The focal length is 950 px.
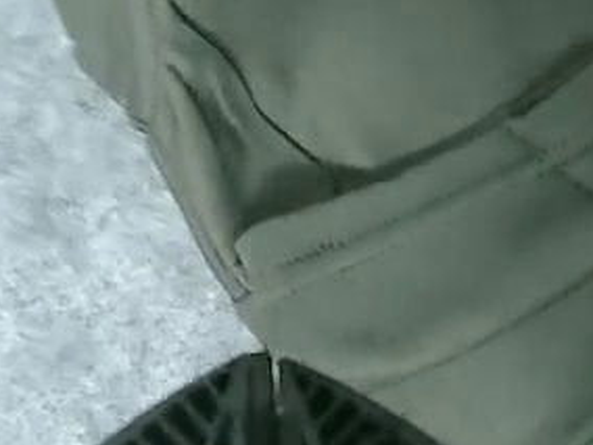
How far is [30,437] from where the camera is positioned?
24.9 centimetres

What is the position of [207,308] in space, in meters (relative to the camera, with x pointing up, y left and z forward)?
(-0.021, 0.022, 0.234)

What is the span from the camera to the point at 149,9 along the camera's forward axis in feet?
0.70

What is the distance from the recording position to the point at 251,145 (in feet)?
0.72

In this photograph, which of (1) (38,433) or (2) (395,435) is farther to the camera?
(1) (38,433)

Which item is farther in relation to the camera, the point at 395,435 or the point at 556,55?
the point at 556,55

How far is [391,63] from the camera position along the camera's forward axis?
0.698 feet

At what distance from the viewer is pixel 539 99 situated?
21.3 cm

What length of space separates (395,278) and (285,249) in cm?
2.7

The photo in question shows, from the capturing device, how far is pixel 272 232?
0.729 feet

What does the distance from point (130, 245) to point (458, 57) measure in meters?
0.09

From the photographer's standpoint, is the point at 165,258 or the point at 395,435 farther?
the point at 165,258

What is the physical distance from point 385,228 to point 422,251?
1.0 centimetres

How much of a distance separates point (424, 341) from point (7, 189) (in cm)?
10.6

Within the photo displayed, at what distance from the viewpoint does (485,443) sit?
229 millimetres

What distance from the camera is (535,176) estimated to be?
0.21m

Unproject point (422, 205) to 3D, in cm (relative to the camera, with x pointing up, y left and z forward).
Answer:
(0.4, -2.9, 21.9)

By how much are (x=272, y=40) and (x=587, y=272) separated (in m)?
0.09

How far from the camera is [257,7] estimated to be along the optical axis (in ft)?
0.69

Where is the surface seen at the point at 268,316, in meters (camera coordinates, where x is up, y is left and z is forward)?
(-0.022, 0.007, 0.227)

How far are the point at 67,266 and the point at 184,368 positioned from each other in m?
0.04
